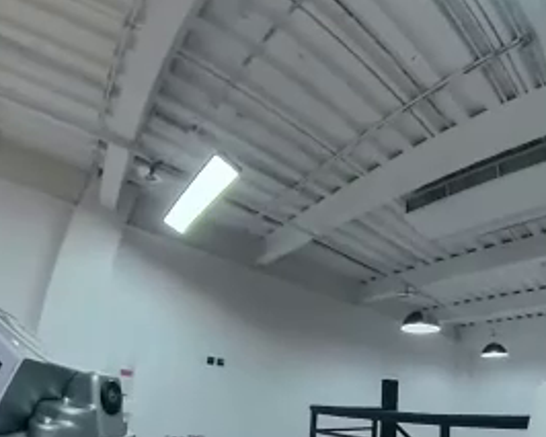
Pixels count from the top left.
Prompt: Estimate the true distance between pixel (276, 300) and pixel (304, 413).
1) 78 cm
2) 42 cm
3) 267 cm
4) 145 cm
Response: 4) 145 cm

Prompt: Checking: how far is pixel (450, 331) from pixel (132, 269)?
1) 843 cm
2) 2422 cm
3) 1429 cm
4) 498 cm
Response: 4) 498 cm

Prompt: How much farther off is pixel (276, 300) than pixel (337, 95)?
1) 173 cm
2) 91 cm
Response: 1) 173 cm

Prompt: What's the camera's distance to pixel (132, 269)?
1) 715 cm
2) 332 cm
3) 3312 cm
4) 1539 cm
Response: 2) 332 cm

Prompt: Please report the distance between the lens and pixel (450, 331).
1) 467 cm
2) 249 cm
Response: 1) 467 cm

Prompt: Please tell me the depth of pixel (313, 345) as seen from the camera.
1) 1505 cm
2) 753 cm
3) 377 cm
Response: 3) 377 cm

